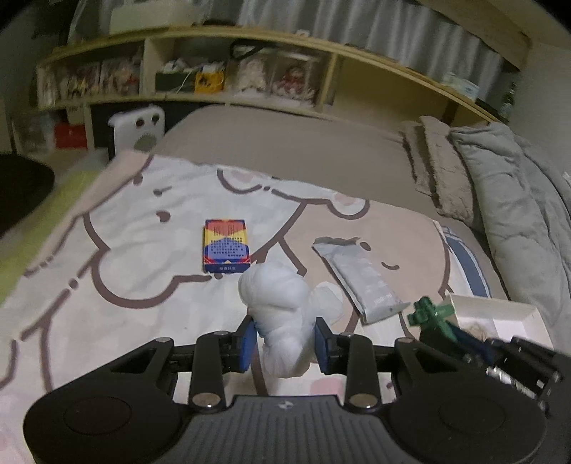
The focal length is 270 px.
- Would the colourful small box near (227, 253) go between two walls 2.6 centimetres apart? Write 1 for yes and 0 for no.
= 0
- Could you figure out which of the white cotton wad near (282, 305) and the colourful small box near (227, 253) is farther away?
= colourful small box
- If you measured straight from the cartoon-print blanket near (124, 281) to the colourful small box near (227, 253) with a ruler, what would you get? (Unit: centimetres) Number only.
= 13.8
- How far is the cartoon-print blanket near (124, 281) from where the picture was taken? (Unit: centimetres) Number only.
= 28.0
